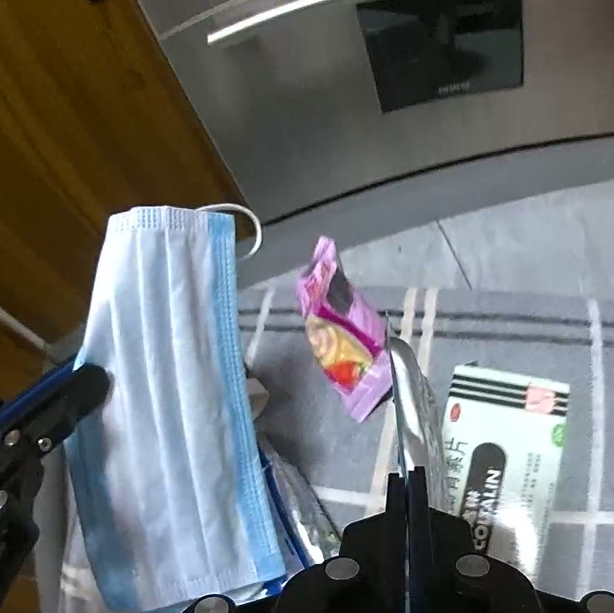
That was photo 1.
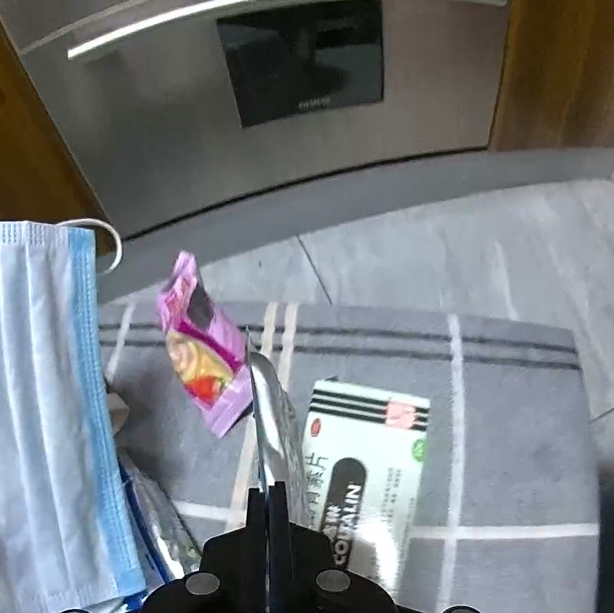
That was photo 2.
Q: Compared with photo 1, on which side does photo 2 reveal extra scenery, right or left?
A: right
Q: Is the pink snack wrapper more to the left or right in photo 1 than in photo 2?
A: right
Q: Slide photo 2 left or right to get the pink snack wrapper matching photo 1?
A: right
